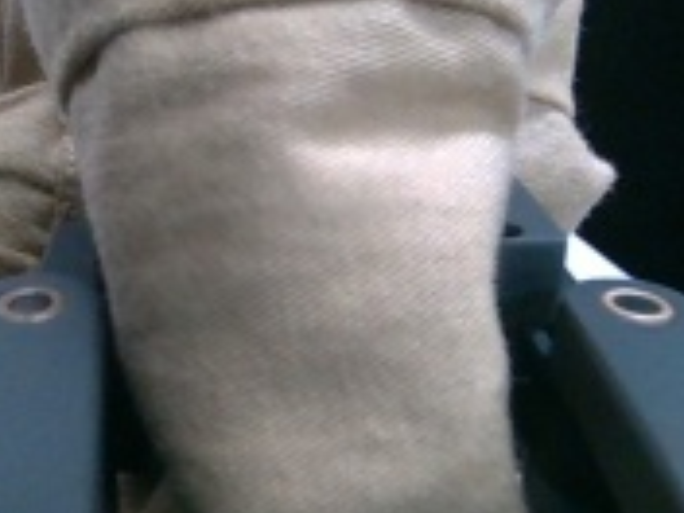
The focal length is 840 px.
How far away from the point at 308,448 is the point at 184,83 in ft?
0.109

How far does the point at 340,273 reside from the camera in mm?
71

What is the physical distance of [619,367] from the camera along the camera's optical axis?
0.076 meters

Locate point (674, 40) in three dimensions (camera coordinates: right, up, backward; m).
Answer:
(0.488, 0.323, -1.333)

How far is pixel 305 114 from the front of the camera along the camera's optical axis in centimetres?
7.2

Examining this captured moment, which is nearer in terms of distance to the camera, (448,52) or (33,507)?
(33,507)

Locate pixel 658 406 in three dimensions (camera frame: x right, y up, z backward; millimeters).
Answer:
(25, -12, -71)

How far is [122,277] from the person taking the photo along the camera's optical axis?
76 millimetres

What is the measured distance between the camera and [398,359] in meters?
0.072

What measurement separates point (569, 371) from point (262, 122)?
0.122ft

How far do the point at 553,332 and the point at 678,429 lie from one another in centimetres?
2.1

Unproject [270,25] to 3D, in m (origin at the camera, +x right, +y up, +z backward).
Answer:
(-0.006, 0.020, -0.072)

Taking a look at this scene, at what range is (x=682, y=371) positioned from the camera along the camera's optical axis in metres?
0.076

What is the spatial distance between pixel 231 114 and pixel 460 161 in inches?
0.83

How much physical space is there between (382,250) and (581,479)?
3.1cm

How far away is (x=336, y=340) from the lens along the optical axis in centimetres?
7.2

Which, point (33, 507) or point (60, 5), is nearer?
point (33, 507)

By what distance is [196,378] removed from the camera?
7.3 centimetres

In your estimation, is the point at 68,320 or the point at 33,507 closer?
the point at 33,507

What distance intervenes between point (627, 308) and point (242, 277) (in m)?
0.039

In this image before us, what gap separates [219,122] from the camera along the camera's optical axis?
72mm
